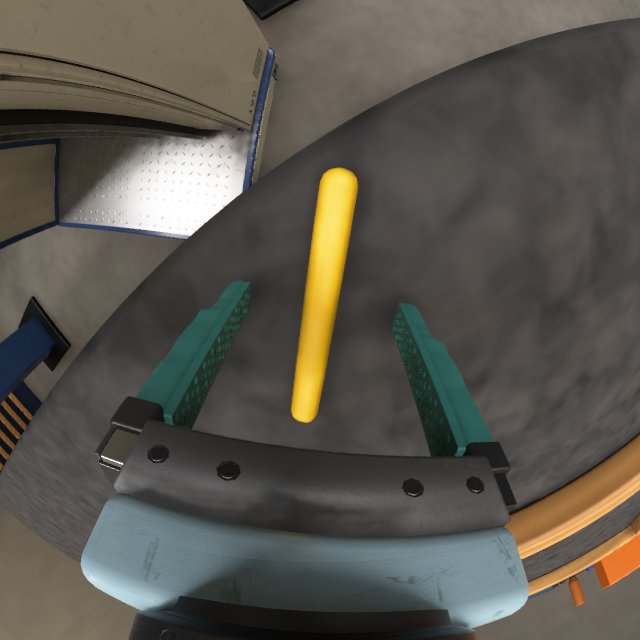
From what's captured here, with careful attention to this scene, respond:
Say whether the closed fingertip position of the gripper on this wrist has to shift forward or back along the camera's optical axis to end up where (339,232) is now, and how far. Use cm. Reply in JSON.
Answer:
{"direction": "back", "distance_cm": 2.8}

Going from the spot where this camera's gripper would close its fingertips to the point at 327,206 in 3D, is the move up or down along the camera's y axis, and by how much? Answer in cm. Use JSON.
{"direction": "up", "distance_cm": 4.4}

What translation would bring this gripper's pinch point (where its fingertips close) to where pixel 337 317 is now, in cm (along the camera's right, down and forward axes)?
(0.8, 0.6, 1.2)

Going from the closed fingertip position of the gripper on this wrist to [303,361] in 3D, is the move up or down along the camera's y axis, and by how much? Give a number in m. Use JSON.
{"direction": "down", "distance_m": 0.032}

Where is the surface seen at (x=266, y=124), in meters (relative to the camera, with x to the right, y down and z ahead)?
(-0.154, -0.565, 0.759)

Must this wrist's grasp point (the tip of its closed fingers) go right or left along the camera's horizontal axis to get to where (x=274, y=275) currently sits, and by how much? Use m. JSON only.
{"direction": "left", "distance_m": 0.027}

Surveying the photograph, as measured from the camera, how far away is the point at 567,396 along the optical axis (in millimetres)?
209

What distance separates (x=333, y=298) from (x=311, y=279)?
15 mm

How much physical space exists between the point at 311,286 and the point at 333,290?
11 millimetres

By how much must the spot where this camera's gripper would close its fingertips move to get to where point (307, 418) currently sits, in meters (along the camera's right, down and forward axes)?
(-0.010, 0.073, 0.028)

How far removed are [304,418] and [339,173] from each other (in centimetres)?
14.9

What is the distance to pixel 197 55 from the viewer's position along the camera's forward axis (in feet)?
0.976

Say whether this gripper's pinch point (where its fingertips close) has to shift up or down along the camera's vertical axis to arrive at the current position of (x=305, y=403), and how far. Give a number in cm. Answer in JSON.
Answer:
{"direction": "down", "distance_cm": 6.0}

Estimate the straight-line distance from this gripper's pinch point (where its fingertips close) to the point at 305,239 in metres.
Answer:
0.037

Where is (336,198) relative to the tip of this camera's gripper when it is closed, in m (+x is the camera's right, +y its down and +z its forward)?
(0.006, -0.047, -0.036)

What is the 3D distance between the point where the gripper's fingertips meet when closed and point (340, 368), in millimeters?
50

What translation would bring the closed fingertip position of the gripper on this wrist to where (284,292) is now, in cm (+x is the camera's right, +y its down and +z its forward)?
(-2.2, -0.8, 0.6)

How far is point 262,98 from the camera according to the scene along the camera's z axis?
65.9 centimetres

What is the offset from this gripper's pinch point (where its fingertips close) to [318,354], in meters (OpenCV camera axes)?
(-0.003, 0.027, 0.004)

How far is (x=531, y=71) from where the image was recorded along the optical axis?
10.2cm
